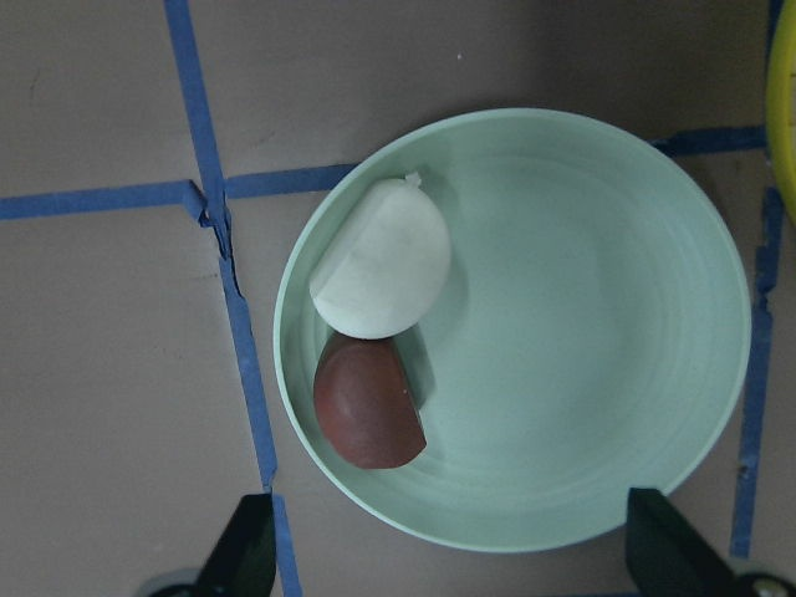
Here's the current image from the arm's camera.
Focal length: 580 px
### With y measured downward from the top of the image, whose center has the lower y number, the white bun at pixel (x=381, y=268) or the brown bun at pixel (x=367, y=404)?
the white bun

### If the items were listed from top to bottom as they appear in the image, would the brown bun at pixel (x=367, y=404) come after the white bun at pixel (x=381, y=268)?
yes

